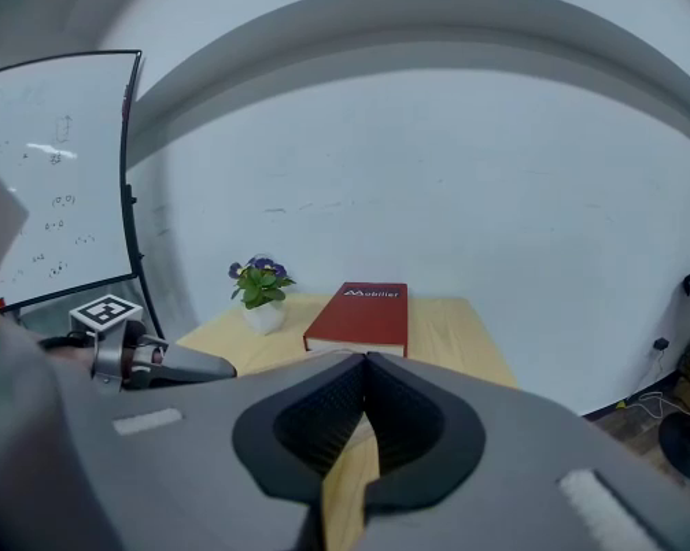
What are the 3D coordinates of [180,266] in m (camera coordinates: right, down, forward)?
(-0.682, -0.021, 0.754)

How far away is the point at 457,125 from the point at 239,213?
2.101ft

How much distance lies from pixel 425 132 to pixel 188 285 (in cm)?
99.1

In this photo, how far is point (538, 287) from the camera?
406mm

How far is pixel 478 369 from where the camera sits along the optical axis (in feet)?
0.85

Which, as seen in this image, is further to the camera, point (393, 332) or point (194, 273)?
point (194, 273)

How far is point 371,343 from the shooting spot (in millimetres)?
305

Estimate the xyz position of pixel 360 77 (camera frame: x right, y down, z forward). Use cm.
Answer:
(2.5, -48.2, 37.5)

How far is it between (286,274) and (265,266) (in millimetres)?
41

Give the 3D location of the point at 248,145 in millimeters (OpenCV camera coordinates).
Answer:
(-288, -366, 512)

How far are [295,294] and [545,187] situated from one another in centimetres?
71.2

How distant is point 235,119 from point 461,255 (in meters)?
0.75

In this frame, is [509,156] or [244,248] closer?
[509,156]

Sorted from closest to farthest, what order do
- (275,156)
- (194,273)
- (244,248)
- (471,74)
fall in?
1. (471,74)
2. (275,156)
3. (244,248)
4. (194,273)

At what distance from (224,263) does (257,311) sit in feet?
1.32

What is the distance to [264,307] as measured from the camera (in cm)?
37.3

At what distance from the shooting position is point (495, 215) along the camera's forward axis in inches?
15.46

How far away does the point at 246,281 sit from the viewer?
13.69 inches

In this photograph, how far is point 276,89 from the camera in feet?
1.44

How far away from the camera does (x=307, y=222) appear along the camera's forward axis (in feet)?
1.75

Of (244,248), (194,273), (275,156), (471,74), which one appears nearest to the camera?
(471,74)

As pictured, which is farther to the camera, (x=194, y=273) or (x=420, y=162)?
(x=194, y=273)

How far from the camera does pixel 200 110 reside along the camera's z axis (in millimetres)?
519
